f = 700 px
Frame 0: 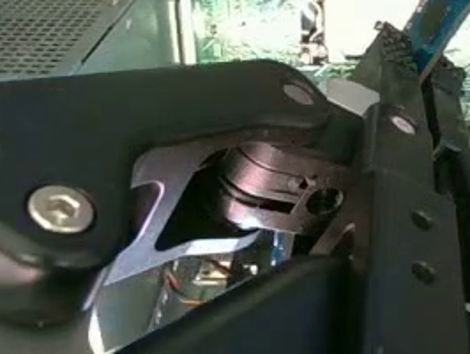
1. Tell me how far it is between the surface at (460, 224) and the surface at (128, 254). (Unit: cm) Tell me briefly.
Close to 5.2 centimeters.
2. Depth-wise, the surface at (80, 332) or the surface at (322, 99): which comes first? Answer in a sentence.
The surface at (80, 332) is nearer the lens.
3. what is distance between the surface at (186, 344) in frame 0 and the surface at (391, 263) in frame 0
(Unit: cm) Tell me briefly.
Around 2.6 centimeters, point to point.
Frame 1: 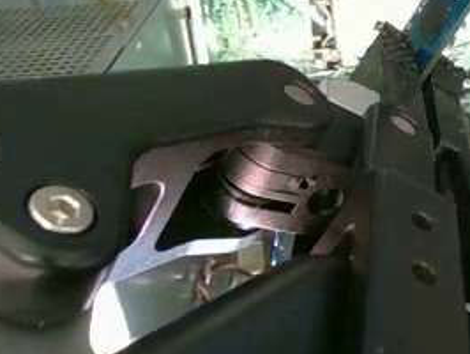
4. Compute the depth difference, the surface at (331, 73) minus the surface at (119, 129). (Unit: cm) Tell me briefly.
24.2 centimeters farther.
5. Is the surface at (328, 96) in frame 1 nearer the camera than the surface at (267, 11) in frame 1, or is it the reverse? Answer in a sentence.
The surface at (328, 96) in frame 1 is nearer.
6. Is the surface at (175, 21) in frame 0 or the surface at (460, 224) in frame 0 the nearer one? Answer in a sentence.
The surface at (460, 224) in frame 0 is closest.
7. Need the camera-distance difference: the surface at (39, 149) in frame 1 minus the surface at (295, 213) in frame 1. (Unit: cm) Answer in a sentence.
Depth difference is -3.1 centimeters.
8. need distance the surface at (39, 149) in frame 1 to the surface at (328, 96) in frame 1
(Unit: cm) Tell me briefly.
About 6.4 centimeters.
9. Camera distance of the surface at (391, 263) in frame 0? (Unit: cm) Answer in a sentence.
The depth is 8.1 centimeters.
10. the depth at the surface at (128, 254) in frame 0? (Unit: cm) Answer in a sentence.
The surface at (128, 254) in frame 0 sits about 9.6 centimeters away.
